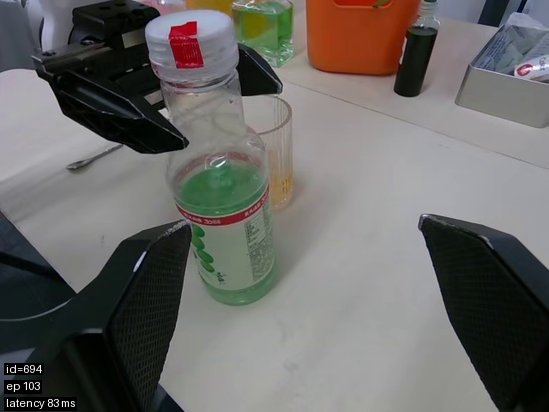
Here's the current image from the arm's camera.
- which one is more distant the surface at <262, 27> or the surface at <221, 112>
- The surface at <262, 27>
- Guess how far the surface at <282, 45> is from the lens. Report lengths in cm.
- 55.0 centimeters
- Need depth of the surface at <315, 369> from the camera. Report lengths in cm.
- 22.4 centimeters
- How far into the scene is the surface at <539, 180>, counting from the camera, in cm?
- 33.9 centimeters
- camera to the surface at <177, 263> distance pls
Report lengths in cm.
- 8.9 centimeters
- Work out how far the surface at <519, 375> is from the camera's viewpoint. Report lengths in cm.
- 6.4 centimeters
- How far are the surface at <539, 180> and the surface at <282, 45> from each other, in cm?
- 40.7 centimeters
